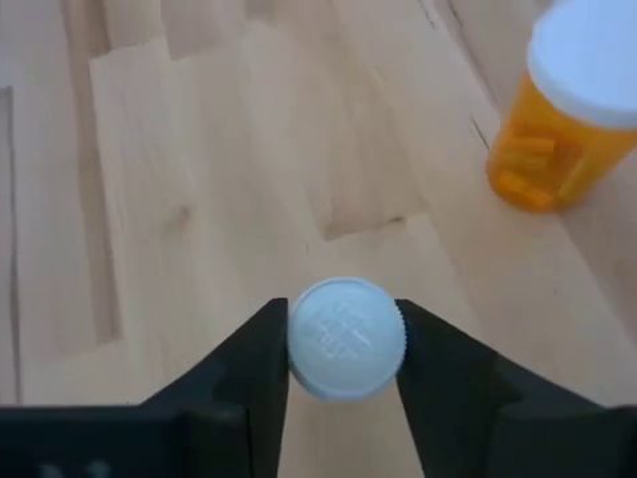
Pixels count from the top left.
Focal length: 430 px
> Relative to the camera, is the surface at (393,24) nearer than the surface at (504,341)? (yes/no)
no
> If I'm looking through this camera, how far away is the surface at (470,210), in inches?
6.8
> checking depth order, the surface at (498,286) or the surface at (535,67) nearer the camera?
surface at (535,67)
